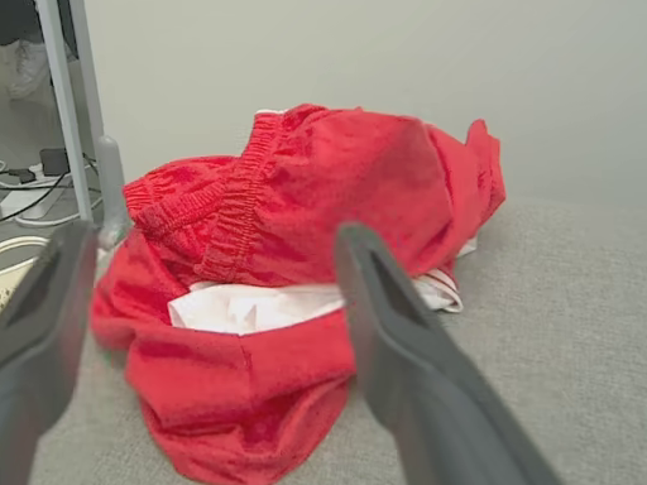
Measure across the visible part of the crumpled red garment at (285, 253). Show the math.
True size: about 17.6 cm
Opposite edges: (138, 398), (422, 121)
Size in the image = sqrt((422 - 138)^2 + (398 - 121)^2) = 397 px
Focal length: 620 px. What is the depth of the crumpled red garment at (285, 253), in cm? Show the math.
Distance from the camera = focal length * true size / size in the image = 620 * 17.6 / 397 = 27.5 cm
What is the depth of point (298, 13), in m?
0.773
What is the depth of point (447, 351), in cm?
7.7
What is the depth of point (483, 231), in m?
0.407
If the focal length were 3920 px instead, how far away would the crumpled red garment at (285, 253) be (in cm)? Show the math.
Distance from the camera = focal length * true size / size in the image = 3920 * 17.6 / 397 = 173.8 cm
